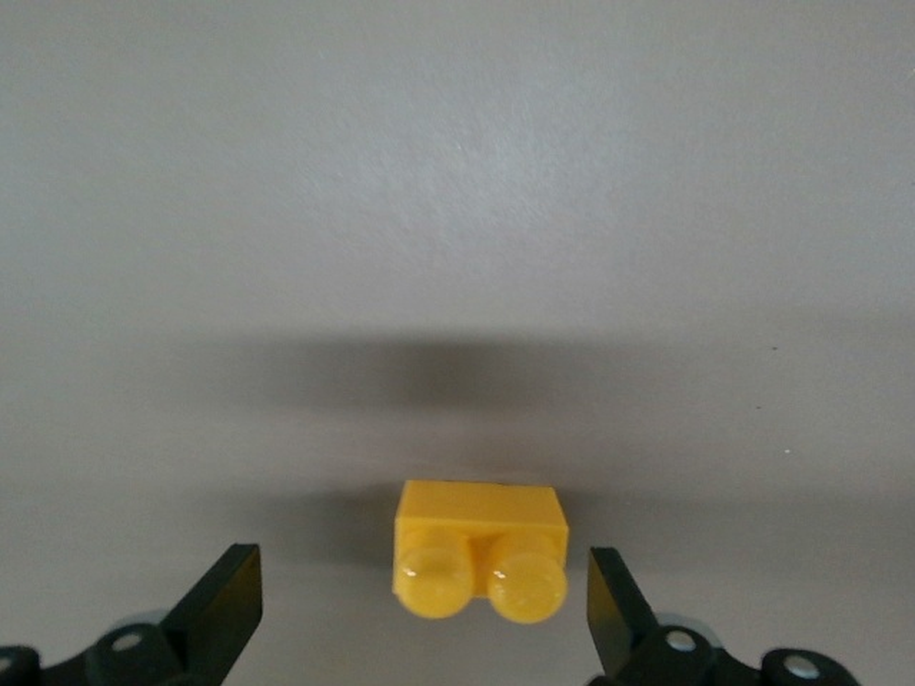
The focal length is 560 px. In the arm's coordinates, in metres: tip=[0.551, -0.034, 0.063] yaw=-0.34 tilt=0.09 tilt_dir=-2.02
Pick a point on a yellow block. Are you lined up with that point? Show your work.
Yellow block: at (479, 550)
Where the gripper would land: (439, 465)
Offset right in the picture ≈ 0.016 m
Offset up in the picture ≈ -0.020 m
Picture right, in the arm's axes = (cos(yaw), sin(yaw)) = (cos(-0.34), sin(-0.34)) = (0.943, -0.333)
Picture up, in the arm's axes = (-sin(yaw), cos(yaw)) = (0.333, 0.943)
Move = offset right × picture right + offset up × picture up = 0.016 × (0.943, -0.333) + (-0.020) × (0.333, 0.943) = (0.008, -0.024) m
Target = tip + move = (0.551, -0.034) + (0.008, -0.024) = (0.559, -0.058) m
Length of the move = √(0.008² + (-0.024)²) = 0.025 m
Lined up (within 0.02 m)? 0.025 ≥ 0.02, so no
